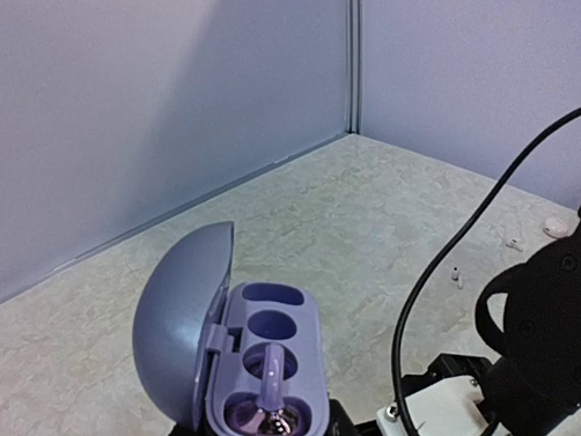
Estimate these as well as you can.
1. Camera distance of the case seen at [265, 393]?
The depth is 7.5 centimetres.
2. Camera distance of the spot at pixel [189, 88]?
The depth is 66.2 centimetres.
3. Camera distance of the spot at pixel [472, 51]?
The depth is 76.0 centimetres.
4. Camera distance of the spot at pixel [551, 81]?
The depth is 66.3 centimetres.
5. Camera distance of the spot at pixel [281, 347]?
The depth is 8.6 centimetres.
